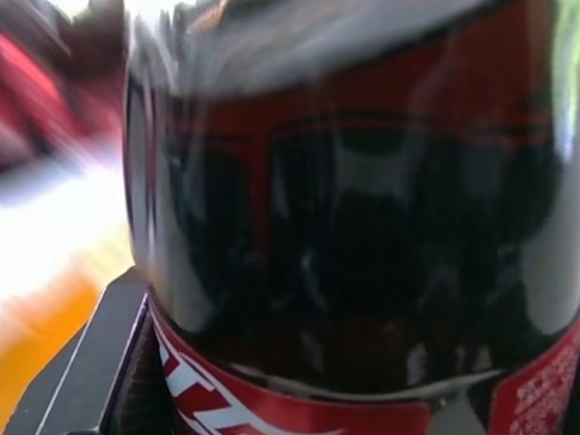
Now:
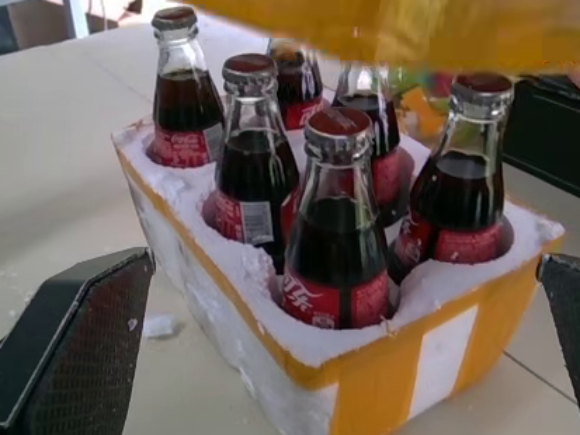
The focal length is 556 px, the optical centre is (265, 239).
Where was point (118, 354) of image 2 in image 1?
on the gripper
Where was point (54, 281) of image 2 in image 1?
on the gripper
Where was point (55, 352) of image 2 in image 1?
on the gripper
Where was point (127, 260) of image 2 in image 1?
on the gripper
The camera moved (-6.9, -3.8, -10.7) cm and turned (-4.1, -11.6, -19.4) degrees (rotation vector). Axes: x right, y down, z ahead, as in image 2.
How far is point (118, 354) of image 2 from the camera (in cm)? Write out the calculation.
Match in image 1: it moves with the camera, so can't triangulate
Estimated depth ≈ 8.4 cm
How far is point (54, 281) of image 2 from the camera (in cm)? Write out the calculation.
Match in image 1: it moves with the camera, so can't triangulate
Estimated depth ≈ 7.8 cm
